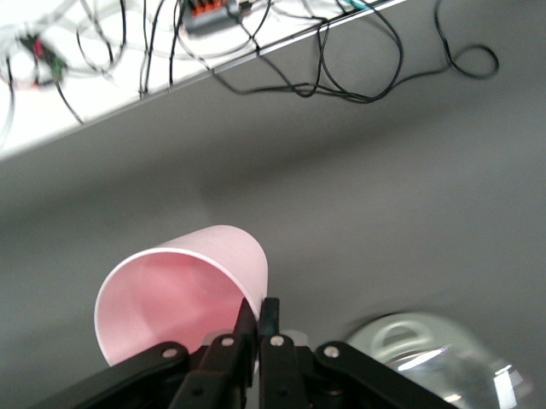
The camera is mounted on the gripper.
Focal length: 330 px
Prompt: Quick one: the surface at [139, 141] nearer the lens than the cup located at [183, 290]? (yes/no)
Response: No.

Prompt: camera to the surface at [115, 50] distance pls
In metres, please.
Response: 0.552 metres.

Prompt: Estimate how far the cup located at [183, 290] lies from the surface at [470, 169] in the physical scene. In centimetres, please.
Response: 48.9 centimetres.

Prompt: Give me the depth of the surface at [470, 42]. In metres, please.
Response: 0.513 metres.

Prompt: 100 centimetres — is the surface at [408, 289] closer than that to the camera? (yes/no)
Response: Yes.

